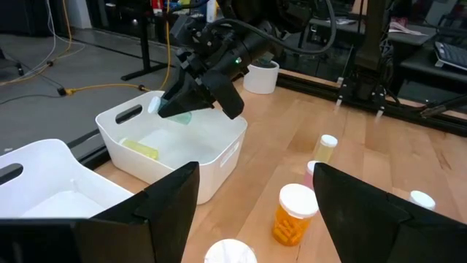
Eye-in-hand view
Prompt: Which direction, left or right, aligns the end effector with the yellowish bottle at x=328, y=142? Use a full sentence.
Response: From the hand's current position, the yellowish bottle at x=328, y=142 is to the right.

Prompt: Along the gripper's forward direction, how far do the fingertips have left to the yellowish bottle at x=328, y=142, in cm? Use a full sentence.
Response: Looking down the gripper's axis, the fingertips are behind the yellowish bottle at x=328, y=142 by 25.4 centimeters.

